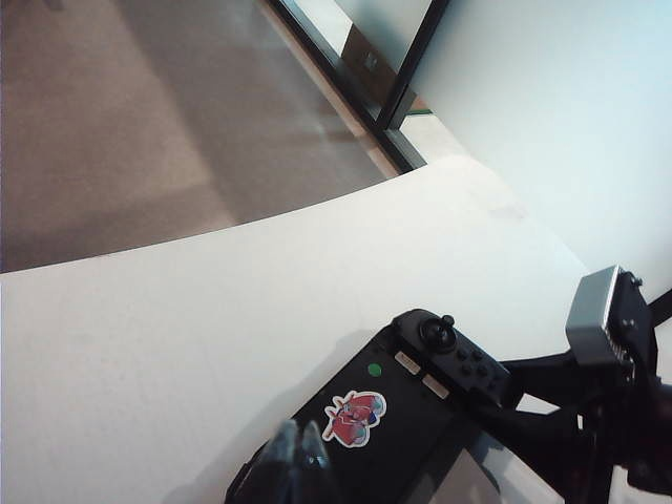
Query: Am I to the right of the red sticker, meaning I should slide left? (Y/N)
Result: N
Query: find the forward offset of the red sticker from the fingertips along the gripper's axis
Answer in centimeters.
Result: approximately 16 cm
